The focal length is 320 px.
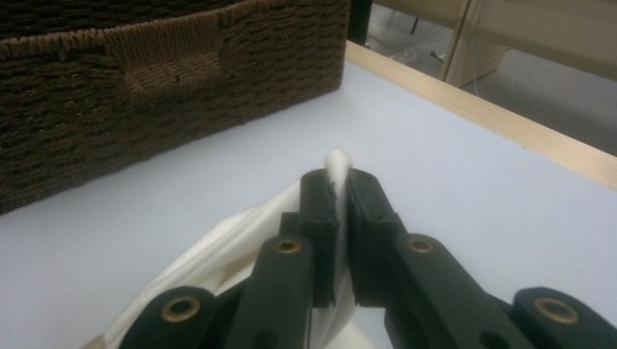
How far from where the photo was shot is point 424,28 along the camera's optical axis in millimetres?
2443

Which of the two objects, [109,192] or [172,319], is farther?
[109,192]

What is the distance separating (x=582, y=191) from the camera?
10.45 inches

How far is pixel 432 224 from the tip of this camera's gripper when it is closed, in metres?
0.15

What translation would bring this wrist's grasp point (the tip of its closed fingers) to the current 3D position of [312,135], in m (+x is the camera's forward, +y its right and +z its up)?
(0.204, -0.004, 0.048)

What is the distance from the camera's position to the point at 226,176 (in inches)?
10.75

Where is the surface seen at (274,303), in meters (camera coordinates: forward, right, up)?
(0.054, -0.006, -0.022)

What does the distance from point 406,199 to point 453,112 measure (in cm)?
15.7

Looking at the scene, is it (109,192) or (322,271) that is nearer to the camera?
(322,271)

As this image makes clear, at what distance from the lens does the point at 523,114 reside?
160.1 cm

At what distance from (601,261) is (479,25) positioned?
1.55 metres

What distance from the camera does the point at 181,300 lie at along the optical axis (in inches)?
2.34

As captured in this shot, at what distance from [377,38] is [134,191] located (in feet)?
7.77

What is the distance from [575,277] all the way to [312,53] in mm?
290

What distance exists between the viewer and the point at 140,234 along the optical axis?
227mm

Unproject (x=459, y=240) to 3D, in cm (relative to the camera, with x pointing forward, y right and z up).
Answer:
(22.8, 11.0, -4.7)

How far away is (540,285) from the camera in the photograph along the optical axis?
20.3cm

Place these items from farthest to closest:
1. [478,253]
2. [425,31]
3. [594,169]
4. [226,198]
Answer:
[425,31] > [594,169] > [226,198] > [478,253]

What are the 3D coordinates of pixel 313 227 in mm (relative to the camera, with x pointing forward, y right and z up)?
(76, 1, -12)

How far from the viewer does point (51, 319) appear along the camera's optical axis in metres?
0.18

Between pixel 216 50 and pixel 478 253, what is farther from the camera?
pixel 216 50

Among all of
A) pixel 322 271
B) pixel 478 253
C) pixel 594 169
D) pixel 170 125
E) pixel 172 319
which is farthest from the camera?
pixel 594 169

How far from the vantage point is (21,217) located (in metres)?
0.24

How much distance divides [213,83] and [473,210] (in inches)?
9.69

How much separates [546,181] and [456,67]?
5.152 ft

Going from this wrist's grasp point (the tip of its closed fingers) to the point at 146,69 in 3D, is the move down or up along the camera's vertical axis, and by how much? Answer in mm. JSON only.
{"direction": "up", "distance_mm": 90}

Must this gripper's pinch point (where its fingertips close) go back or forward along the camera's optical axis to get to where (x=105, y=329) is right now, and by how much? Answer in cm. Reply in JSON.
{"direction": "forward", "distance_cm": 6.7}
